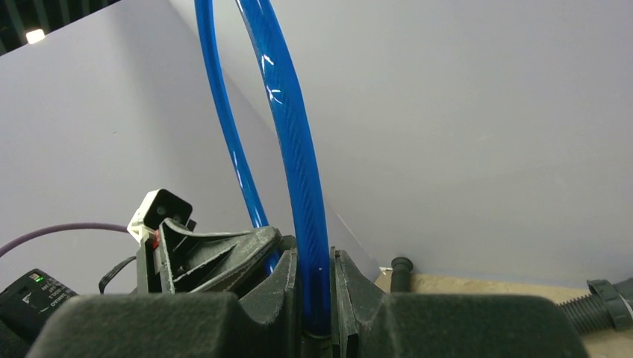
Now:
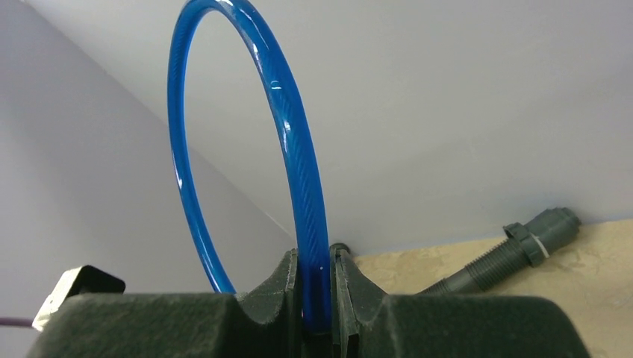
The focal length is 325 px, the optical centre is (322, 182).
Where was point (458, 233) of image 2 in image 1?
[533, 275]
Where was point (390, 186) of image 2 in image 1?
[468, 215]
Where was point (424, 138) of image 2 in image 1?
[514, 176]
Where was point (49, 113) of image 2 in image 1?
[178, 102]
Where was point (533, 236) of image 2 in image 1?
[622, 299]
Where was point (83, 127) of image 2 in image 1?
[201, 116]
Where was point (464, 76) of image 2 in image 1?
[570, 124]
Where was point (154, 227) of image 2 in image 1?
[242, 210]
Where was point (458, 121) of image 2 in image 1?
[555, 166]
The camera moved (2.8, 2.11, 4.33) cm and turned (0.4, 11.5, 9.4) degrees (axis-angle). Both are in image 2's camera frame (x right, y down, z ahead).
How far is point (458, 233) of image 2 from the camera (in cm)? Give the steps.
Match in image 1: (533, 275)
Lens distortion: small
With the camera's turn undone = (533, 275) rotated by (-0.4, -11.5, -9.4) degrees = (461, 241)
Shift in y = 241 - 233 = 8 px, too small to triangulate
Depth ≈ 60.0 cm
